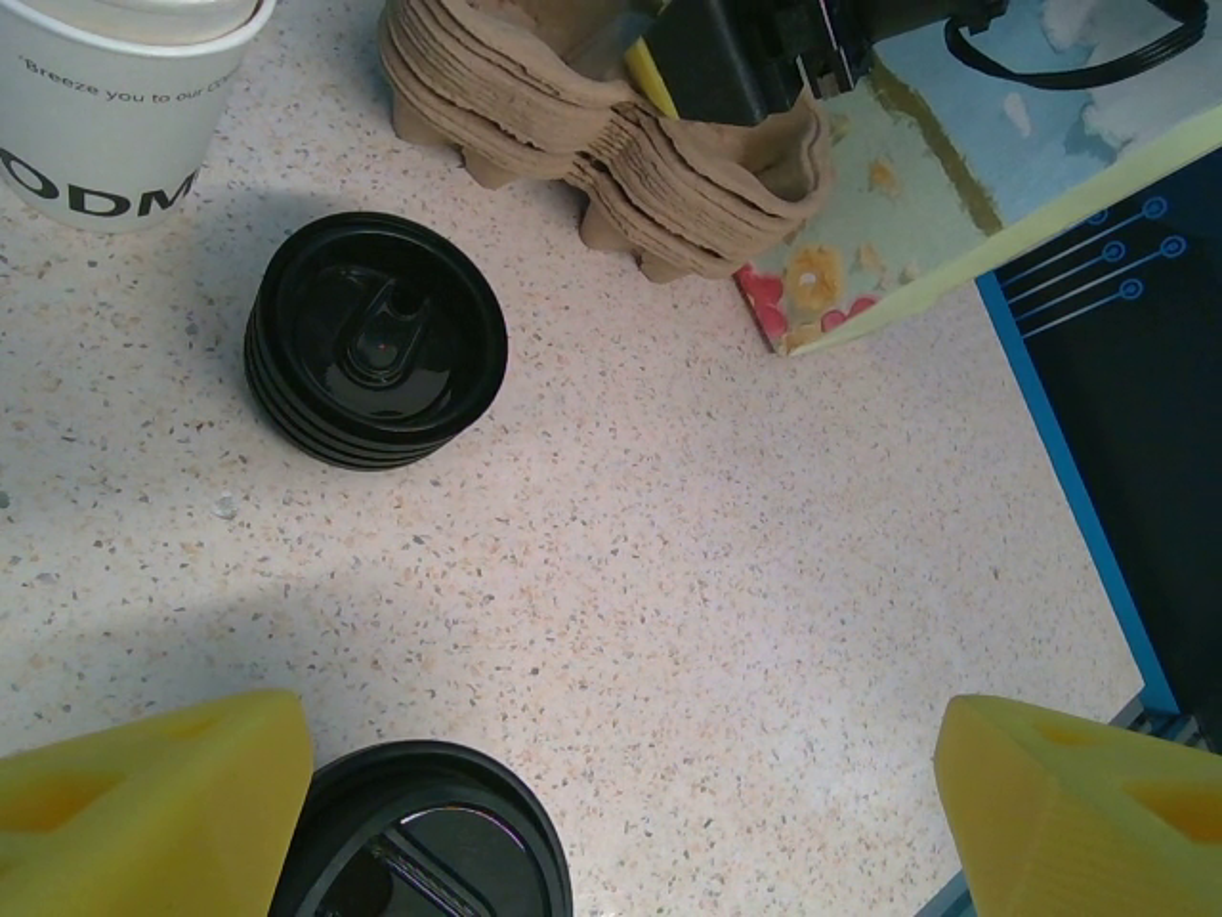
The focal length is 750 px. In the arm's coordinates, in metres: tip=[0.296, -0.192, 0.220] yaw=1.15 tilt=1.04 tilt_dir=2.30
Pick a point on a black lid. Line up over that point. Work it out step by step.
Black lid: pixel (375, 335)
Where the gripper would land: (350, 757)
Gap right in the picture ≈ 0.000 m
Gap up in the picture ≈ 0.149 m
Picture right, in the arm's axes = (cos(yaw), sin(yaw)) = (cos(1.15), sin(1.15)) = (0.408, 0.913)
Picture up, in the arm's axes = (-sin(yaw), cos(yaw)) = (-0.913, 0.408)
Move = gap right * picture right + gap up * picture up = 0.000 * (0.408, 0.913) + 0.149 * (-0.913, 0.408) = (-0.136, 0.061) m
New position = tip + move = (0.296, -0.192) + (-0.136, 0.061) = (0.160, -0.131) m
Length of the move = sqrt((-0.136)^2 + 0.061^2) = 0.149 m
Lined up already (within 0.02 m)? 0.149 >= 0.02, so no
